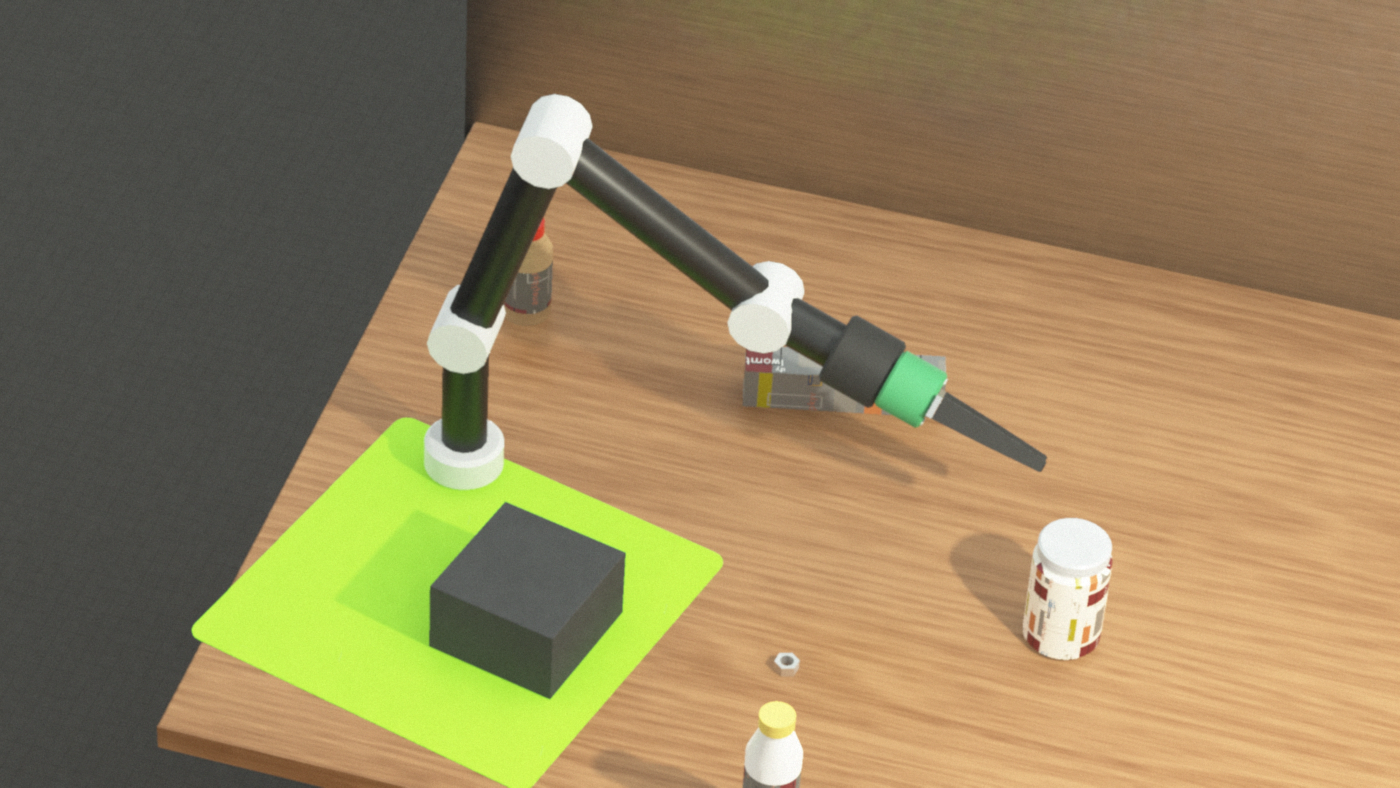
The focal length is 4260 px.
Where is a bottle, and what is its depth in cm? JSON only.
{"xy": [774, 750], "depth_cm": 349.5}
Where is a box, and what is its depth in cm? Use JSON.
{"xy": [527, 599], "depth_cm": 367.5}
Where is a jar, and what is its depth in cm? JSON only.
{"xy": [1068, 589], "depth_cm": 369.7}
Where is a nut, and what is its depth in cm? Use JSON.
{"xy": [786, 660], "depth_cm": 373.8}
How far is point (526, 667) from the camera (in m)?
3.681
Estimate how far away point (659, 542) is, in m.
3.846
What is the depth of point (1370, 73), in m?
3.957
